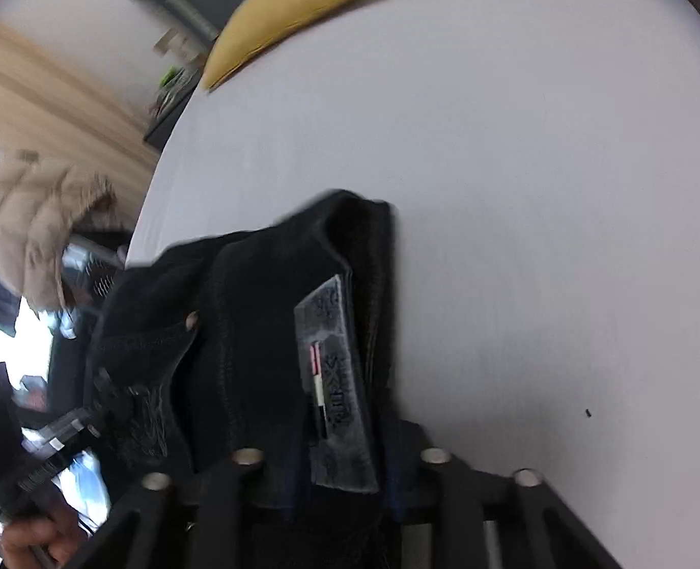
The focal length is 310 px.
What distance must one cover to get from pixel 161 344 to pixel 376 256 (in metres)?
0.160

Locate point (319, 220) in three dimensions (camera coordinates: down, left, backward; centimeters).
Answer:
(-3.2, 1.5, -15.6)

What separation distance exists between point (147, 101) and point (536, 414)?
1906mm

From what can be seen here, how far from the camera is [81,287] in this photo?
2.882ft

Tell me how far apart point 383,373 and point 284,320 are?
2.33 inches

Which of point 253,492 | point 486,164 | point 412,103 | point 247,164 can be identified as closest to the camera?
point 253,492

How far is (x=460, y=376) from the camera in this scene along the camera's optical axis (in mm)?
115

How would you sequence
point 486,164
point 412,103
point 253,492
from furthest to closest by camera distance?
1. point 412,103
2. point 486,164
3. point 253,492

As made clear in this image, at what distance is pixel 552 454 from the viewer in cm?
8.3

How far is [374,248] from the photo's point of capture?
0.475 feet

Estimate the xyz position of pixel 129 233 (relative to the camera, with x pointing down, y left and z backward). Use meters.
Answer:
(-0.232, 0.901, -1.040)

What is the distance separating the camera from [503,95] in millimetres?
168

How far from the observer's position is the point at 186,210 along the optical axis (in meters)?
0.318

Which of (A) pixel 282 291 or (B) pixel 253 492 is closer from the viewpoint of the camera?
(B) pixel 253 492

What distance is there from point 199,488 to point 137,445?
0.172 metres

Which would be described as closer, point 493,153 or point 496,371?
point 496,371

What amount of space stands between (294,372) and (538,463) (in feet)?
0.379

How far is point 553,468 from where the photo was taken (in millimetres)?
80

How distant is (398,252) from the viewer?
0.152 metres

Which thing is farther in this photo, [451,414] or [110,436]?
[110,436]

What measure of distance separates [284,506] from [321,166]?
8.45 inches

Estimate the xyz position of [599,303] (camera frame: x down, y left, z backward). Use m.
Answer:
(0.005, -0.102, -0.097)

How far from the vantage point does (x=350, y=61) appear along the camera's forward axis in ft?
0.924
